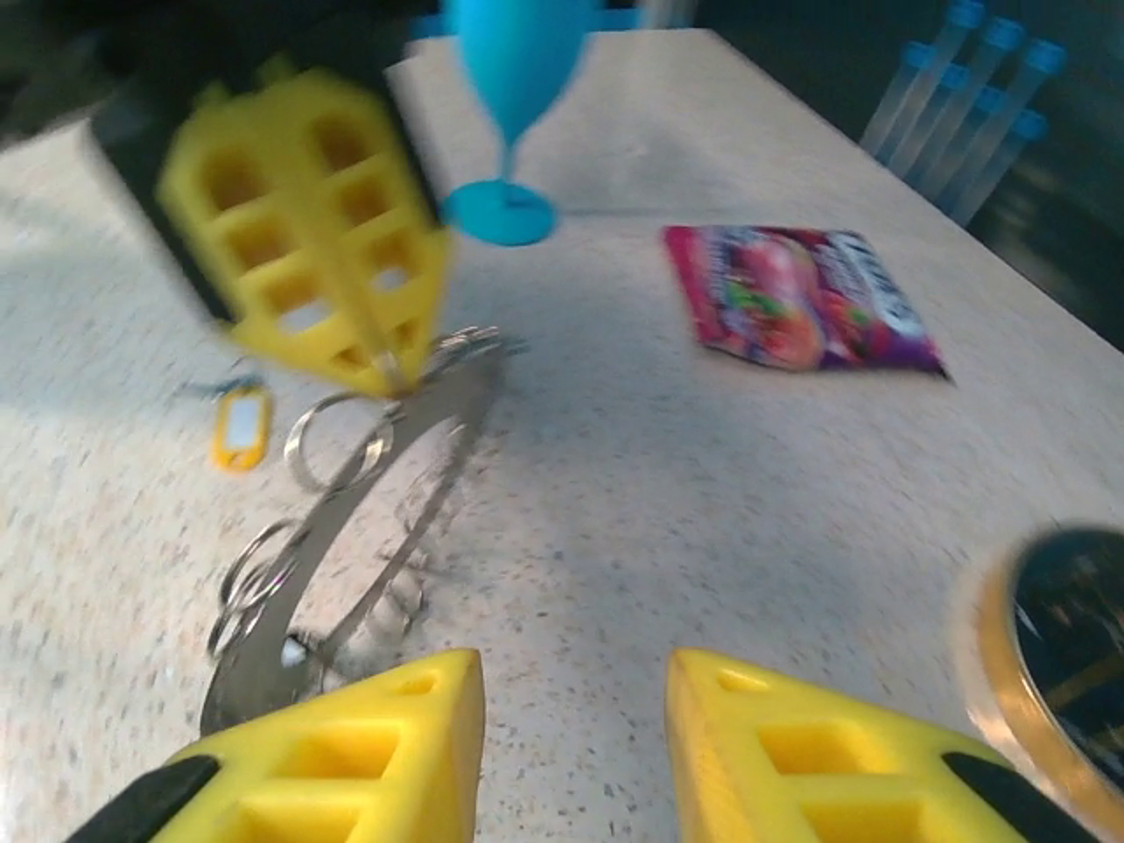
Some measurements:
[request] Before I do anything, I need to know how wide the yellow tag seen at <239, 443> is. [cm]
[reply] 2.4 centimeters
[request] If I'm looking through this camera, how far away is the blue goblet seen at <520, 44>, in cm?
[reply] 35.0 centimeters
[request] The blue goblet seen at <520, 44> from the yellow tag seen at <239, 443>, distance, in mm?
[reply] 242 millimeters
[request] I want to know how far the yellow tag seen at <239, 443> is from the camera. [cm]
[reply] 31.6 centimeters
